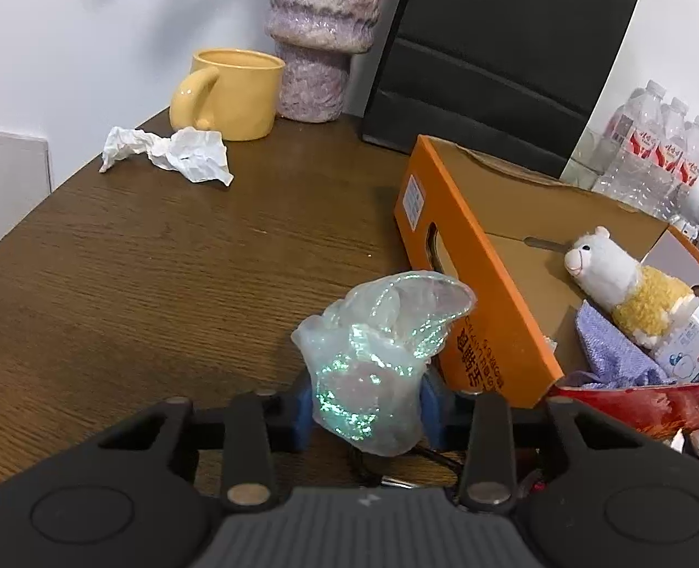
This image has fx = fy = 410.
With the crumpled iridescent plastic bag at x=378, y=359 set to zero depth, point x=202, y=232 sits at 12.3 cm.
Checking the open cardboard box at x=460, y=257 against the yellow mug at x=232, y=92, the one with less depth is the open cardboard box.
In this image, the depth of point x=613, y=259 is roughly 28.8 cm.
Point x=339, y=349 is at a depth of 13.6 cm.
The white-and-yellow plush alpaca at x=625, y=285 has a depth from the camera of 27.2 cm.
